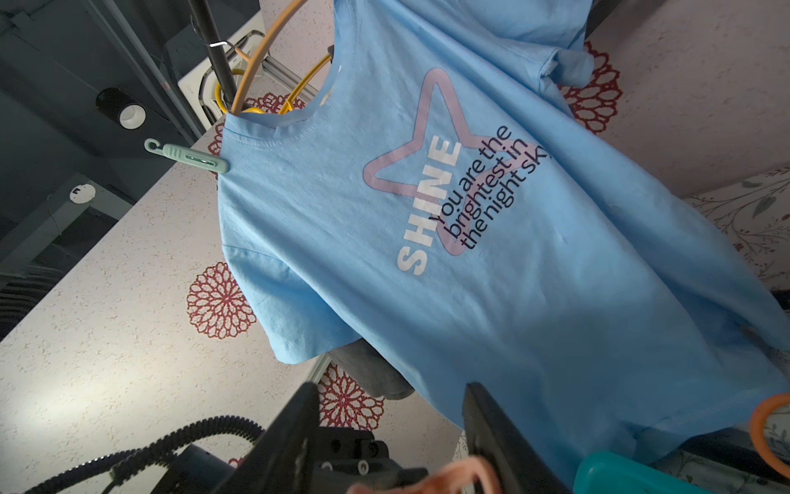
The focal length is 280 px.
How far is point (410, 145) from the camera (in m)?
0.294
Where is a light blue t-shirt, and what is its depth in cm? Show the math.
Location: (434, 222)
Endpoints: (297, 362), (625, 157)
Apparent span = √((625 − 297)² + (362 − 157)²) = 387 px
True span ≈ 38.8 cm
Depth = focal length × true span ÷ apparent span = 280 × 38.8 ÷ 387 = 28.1 cm
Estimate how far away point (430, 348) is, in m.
0.314
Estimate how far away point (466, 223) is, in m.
0.304
